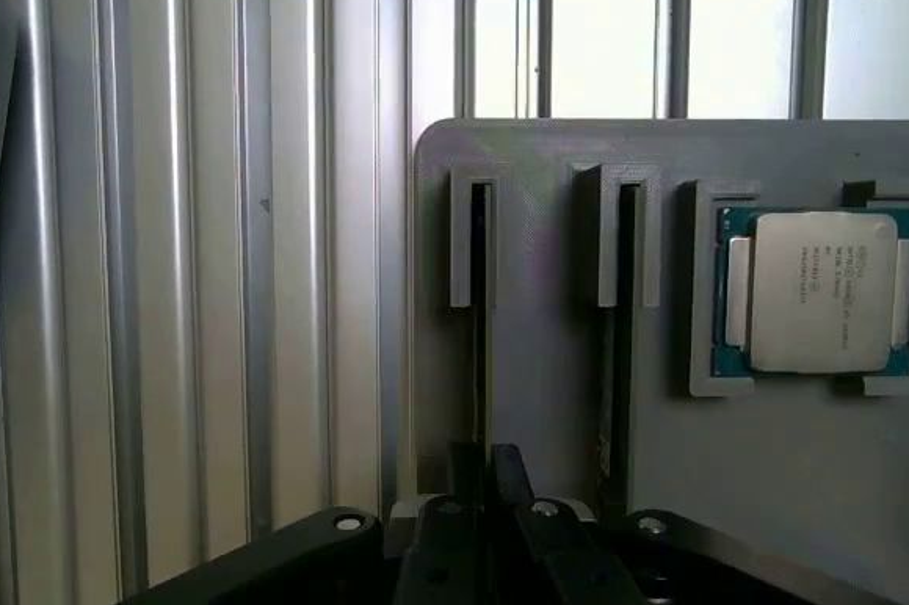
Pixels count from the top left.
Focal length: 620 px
(1) How wide is the processor chip at (826, 264) from the gripper's point of view?
Solution: Somewhere near 0.038 m.
(2) how far the grey fixture plate at (812, 467) from the processor chip at (826, 264)
Solution: Straight line: 0.062 m.
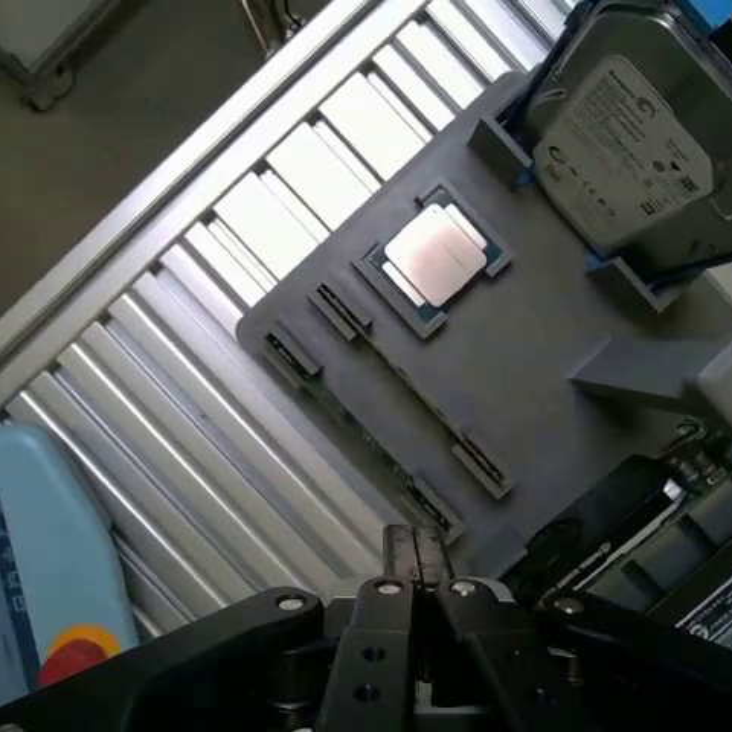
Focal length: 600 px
(3) how far the grey parts holder at (461, 410) from the processor chip at (433, 252)
Solution: Straight line: 0.085 m.
